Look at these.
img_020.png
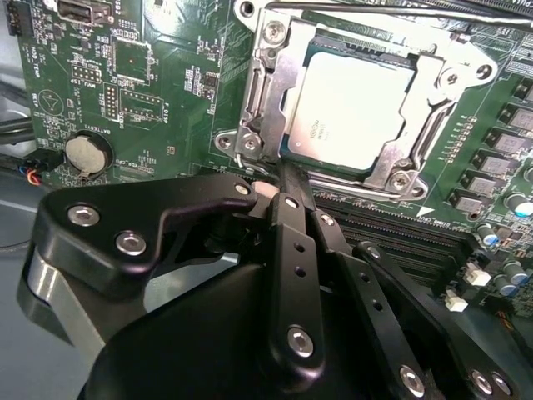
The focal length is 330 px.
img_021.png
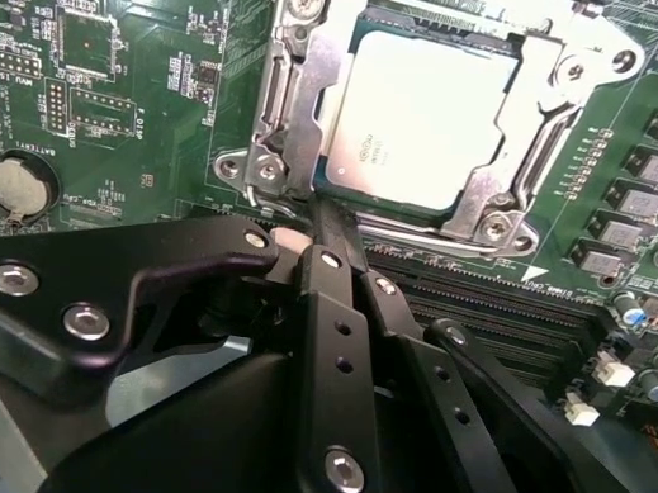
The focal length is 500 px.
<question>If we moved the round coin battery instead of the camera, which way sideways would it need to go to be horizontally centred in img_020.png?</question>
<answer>Right.</answer>
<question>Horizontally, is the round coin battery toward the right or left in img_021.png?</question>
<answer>Left.</answer>
